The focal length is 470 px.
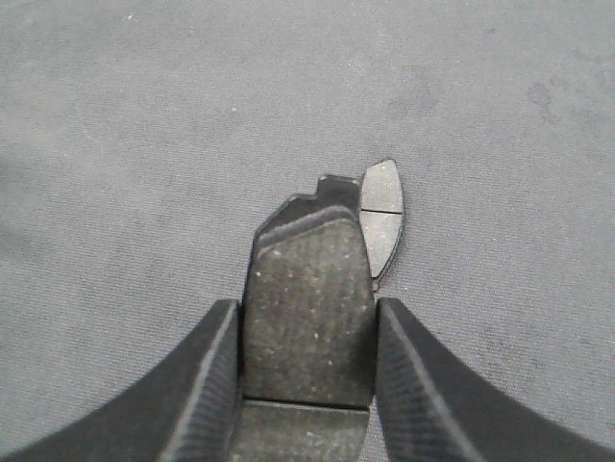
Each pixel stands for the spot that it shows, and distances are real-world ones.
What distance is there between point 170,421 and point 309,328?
55 millimetres

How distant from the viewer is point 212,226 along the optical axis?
0.398 meters

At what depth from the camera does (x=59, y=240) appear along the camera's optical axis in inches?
16.06

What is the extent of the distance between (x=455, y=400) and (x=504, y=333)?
0.295 metres

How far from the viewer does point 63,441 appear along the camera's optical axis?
0.061m

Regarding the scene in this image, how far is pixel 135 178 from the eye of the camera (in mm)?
426

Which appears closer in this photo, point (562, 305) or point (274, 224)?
point (274, 224)

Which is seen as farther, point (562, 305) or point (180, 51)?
point (180, 51)

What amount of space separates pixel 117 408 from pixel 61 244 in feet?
1.244

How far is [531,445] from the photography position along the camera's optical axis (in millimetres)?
61

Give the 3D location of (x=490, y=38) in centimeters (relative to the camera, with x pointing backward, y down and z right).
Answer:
(-45.3, -16.7, 17.5)

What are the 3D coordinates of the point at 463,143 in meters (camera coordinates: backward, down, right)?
(-0.407, -0.061, 0.135)

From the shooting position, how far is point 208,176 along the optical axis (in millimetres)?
419

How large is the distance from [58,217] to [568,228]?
1.381 ft

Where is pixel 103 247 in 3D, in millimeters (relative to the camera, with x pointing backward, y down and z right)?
(-400, 28, -170)

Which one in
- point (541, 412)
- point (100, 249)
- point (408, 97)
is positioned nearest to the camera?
point (541, 412)

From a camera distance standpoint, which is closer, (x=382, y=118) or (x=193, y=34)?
(x=382, y=118)

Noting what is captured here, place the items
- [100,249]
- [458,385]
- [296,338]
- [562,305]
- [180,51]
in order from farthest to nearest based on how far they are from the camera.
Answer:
[180,51] > [100,249] > [562,305] > [296,338] > [458,385]

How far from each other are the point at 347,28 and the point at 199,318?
0.315m

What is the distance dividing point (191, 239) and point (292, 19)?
0.254 m

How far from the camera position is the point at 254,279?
0.117 meters

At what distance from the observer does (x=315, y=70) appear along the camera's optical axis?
0.458m

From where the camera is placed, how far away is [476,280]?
356 mm
